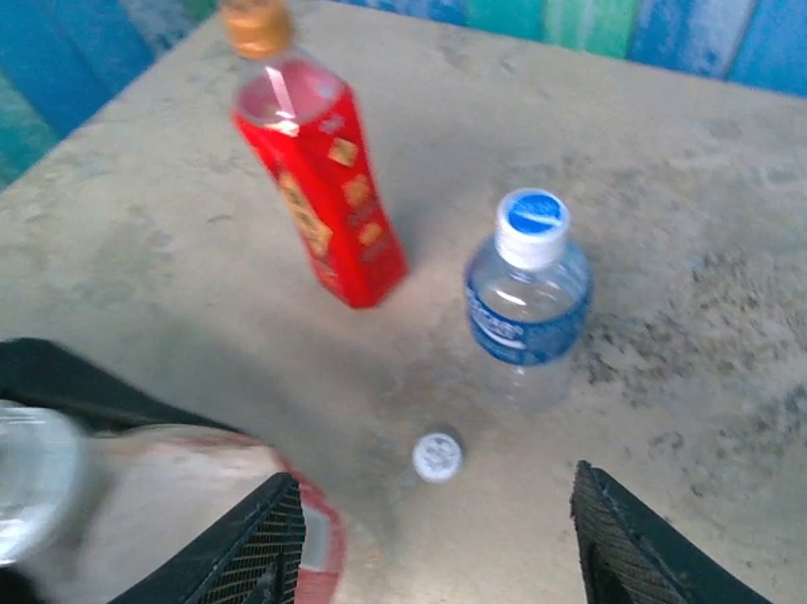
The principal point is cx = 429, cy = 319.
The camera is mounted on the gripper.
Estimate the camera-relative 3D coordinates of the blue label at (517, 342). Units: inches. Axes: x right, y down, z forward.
(1.7, 0.5, 10.5)
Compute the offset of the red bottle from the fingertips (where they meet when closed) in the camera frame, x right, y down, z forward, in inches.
(-2.8, -5.5, 6.6)
